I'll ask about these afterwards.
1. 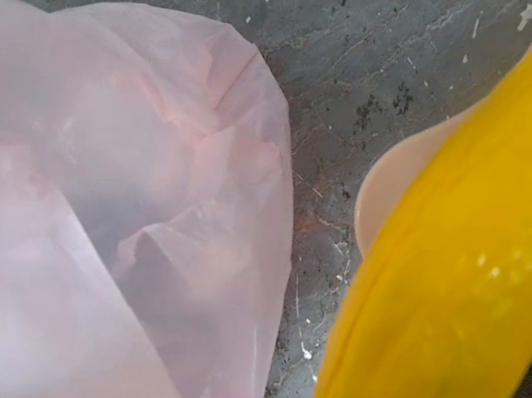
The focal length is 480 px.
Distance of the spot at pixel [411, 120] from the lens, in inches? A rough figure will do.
Roughly 8 in
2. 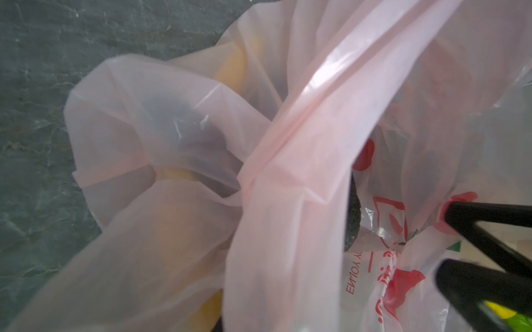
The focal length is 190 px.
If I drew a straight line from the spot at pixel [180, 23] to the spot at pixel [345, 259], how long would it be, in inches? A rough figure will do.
Roughly 10 in
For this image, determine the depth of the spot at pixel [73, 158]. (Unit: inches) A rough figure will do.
Roughly 5 in
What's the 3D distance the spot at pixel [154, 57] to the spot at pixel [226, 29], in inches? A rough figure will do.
Roughly 3 in
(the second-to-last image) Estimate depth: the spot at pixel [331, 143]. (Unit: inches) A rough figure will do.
Roughly 9 in
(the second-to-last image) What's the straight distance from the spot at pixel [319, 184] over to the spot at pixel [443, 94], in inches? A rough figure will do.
Roughly 3 in
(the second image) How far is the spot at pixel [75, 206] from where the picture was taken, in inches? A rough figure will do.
Roughly 4 in
